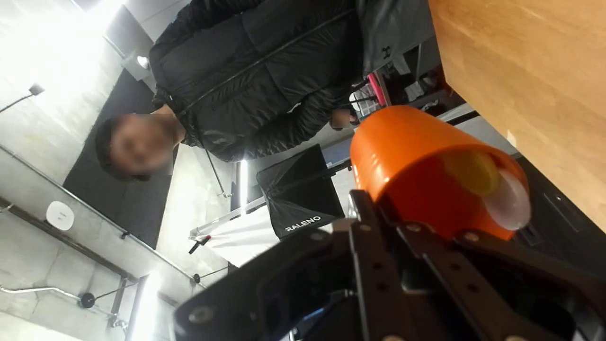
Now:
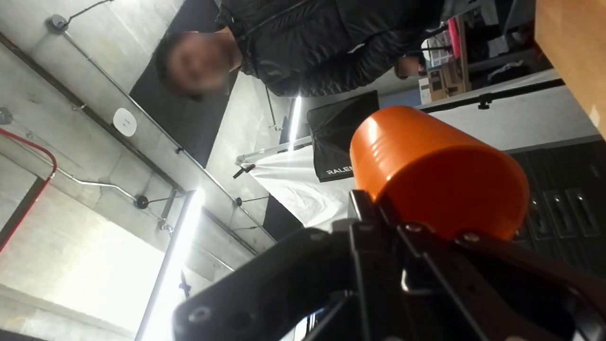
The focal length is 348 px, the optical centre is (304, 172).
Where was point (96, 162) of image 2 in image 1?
[29, 266]
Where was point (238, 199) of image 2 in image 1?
[196, 275]
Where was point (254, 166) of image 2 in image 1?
[210, 237]
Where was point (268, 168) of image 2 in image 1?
[224, 236]
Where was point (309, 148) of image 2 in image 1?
[263, 208]
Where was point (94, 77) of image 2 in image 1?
[21, 174]
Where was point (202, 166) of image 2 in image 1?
[152, 248]
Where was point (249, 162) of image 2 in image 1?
[204, 234]
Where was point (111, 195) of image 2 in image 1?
[50, 300]
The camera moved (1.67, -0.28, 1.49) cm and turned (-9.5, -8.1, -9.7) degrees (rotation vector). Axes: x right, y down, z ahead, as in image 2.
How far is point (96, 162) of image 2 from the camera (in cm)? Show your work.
Same point in image 1: (29, 266)
Lens distortion: small
With the camera's turn undone = (29, 266) rotated by (9.5, 8.1, 9.7) degrees = (100, 163)
Disparity in x = 100 − 96 = 4 px, too small to triangulate
Depth by eye ≈ 257.4 cm
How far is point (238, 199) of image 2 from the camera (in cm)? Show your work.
Same point in image 1: (196, 275)
Lens distortion: small
With the camera's turn undone = (196, 275) rotated by (9.5, 8.1, 9.7) degrees = (240, 198)
Disparity in x = 240 − 238 = 2 px, too small to triangulate
Depth by eye ≈ 398.7 cm
